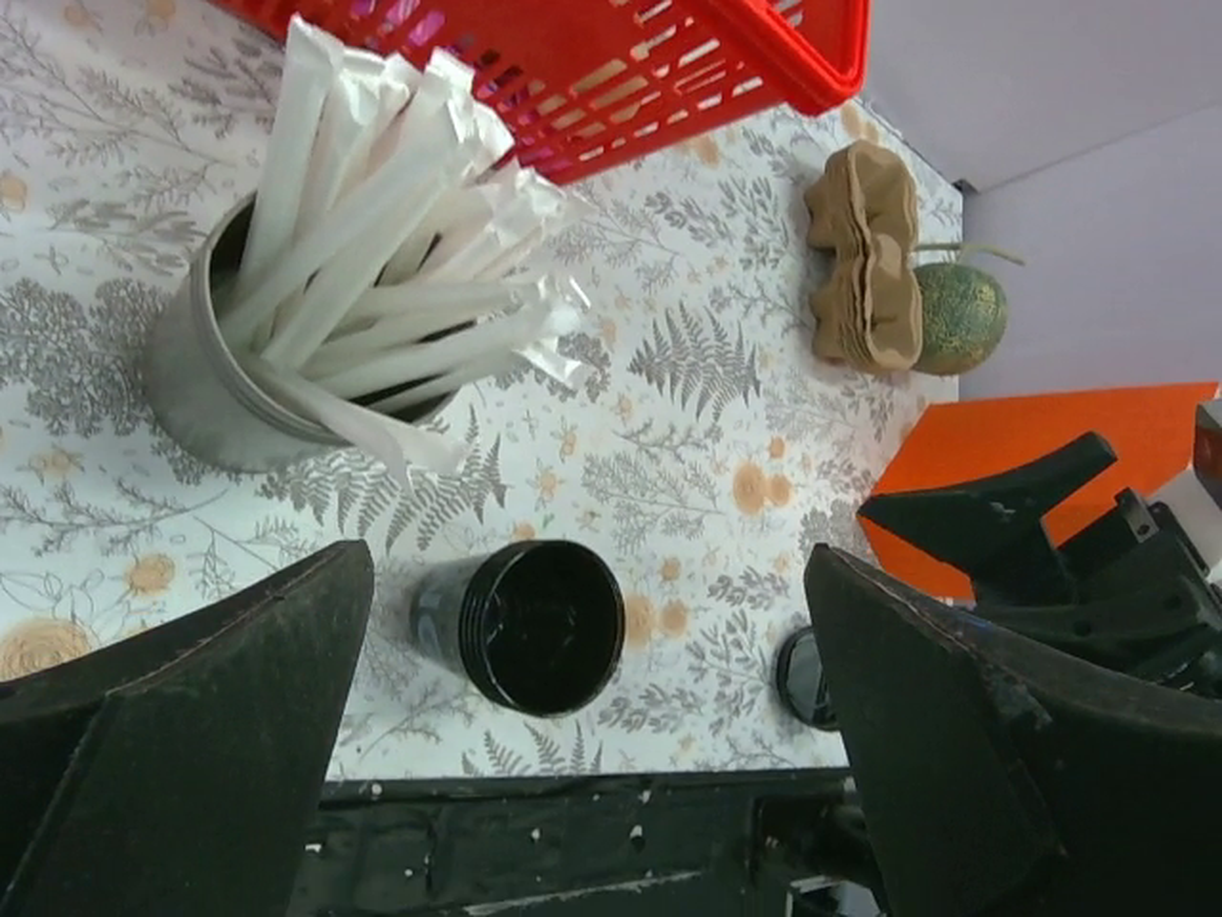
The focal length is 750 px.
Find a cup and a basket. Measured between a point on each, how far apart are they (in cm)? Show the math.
Cup: pixel (524, 619), depth ≈ 44.3 cm
Basket: pixel (596, 85), depth ≈ 40.6 cm
Offset across the image ≈ 30.1 cm
Depth offset = 44.3 - 40.6 = 3.7 cm
Straight-line distance = √(offset across the image² + depth offset²) = √(30.1² + 3.7²) = 30.3 cm
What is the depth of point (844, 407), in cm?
75.8
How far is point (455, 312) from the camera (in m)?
0.29
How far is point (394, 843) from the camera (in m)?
0.44
